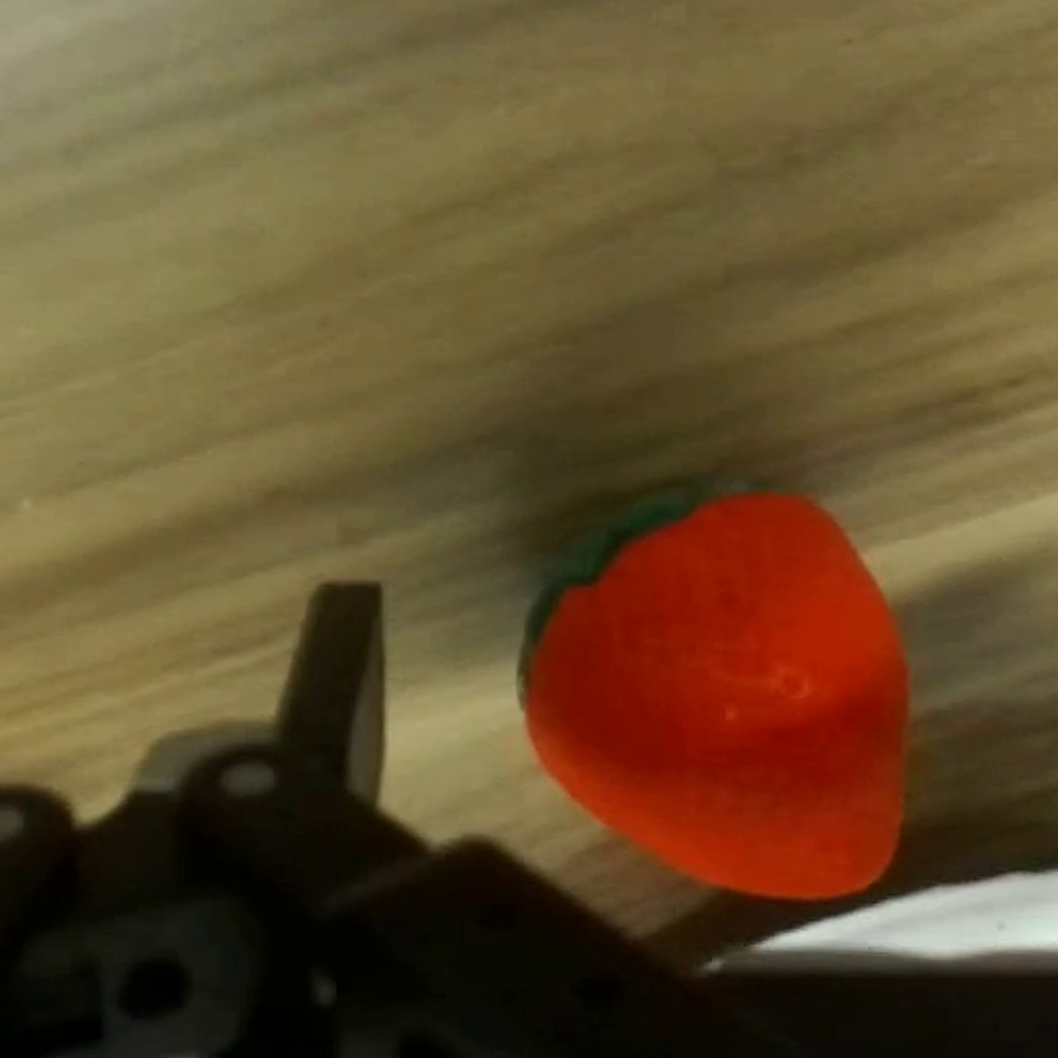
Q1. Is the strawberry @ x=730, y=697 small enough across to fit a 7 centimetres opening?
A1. yep

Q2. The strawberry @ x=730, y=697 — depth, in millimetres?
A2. 153 millimetres

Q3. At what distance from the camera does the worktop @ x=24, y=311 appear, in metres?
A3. 0.178 metres

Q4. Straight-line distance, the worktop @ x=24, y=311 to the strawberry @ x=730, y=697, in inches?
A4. 3.8 inches

